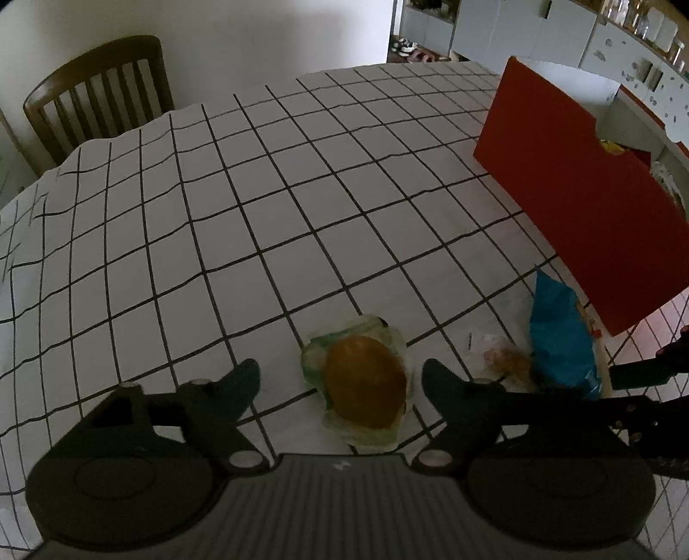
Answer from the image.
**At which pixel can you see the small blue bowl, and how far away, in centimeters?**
I can't answer that: there isn't a small blue bowl in the photo.

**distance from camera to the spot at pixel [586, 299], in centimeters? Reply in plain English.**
19.7 centimeters or so.

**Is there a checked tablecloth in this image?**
Yes.

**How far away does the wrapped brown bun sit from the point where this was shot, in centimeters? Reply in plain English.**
13.5 centimeters from the camera.

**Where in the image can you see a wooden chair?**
[99, 99]

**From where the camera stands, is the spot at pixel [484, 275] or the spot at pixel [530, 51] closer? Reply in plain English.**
The spot at pixel [484, 275] is closer to the camera.

